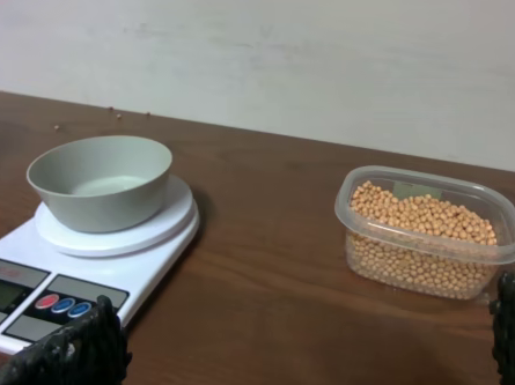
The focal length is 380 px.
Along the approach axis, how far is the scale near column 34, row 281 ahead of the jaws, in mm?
166
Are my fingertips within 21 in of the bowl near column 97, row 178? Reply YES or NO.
YES
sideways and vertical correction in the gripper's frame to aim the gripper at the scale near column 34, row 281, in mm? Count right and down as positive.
(-209, 116)
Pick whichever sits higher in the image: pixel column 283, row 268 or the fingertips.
pixel column 283, row 268
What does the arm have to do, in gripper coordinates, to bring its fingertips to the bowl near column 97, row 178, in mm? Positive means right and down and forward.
(-206, 76, 283)
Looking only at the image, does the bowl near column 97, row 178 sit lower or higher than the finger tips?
higher
